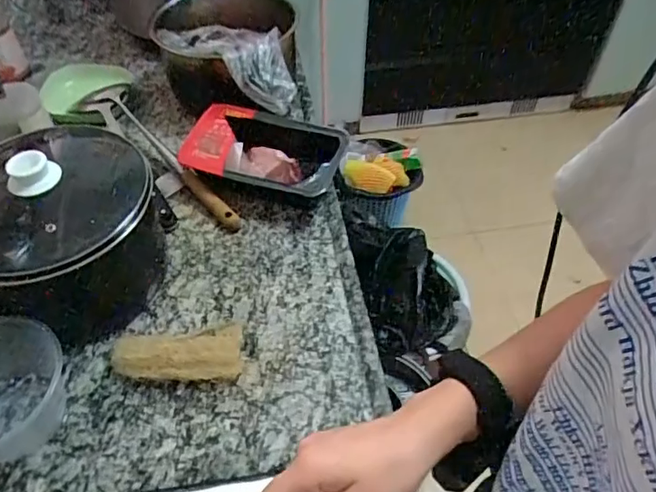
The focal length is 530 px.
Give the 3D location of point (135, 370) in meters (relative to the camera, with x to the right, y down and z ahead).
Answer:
(-0.206, 0.133, 0.562)

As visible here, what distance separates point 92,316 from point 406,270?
78.5 centimetres

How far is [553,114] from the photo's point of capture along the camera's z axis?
1.678 meters

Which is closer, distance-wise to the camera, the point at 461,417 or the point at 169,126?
the point at 461,417

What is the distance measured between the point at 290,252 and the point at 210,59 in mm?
295

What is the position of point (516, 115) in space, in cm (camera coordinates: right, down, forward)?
(58.7, -40.5, 167.0)

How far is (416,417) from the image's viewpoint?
36.5cm

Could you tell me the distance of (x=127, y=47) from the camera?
3.114 ft

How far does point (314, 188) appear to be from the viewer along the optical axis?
0.662m

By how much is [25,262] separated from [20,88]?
30.1 cm

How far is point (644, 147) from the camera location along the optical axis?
0.314 m

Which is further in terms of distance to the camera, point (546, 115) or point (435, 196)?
point (546, 115)

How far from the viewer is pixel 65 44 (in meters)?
0.974

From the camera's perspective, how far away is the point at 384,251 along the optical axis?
121.2cm

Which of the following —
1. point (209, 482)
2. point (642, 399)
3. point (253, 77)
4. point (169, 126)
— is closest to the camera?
point (642, 399)

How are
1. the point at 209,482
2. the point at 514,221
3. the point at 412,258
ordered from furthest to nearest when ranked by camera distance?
the point at 514,221 → the point at 412,258 → the point at 209,482

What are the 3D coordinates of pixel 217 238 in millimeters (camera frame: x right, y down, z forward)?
(-144, -9, 688)

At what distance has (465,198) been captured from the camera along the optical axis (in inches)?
59.78

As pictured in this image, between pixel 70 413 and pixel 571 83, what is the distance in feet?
5.528

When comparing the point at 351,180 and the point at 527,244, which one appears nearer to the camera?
the point at 351,180

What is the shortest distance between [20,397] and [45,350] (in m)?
0.054

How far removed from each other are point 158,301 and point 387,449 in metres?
0.383

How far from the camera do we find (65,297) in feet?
1.967
